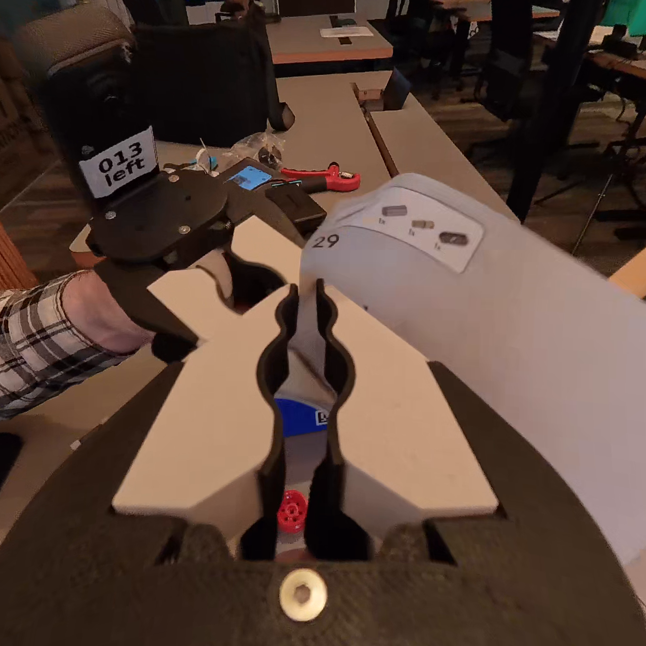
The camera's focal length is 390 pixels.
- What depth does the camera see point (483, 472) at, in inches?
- Maybe 2.8in.
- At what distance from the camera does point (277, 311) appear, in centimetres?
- Depth: 11.3cm.
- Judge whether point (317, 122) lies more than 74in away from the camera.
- No.
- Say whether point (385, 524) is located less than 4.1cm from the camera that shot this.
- No.
